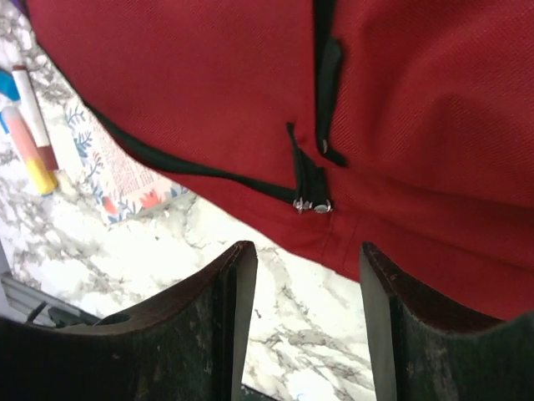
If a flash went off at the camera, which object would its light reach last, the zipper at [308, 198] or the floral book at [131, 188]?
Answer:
the floral book
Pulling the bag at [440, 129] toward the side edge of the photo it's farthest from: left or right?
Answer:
left
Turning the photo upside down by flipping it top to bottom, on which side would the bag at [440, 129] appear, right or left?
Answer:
right
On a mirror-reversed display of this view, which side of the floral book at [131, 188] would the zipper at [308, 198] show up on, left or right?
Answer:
left
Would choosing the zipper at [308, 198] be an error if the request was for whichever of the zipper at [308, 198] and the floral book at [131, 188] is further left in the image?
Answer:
yes
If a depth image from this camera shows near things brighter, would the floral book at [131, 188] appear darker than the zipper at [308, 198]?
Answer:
yes
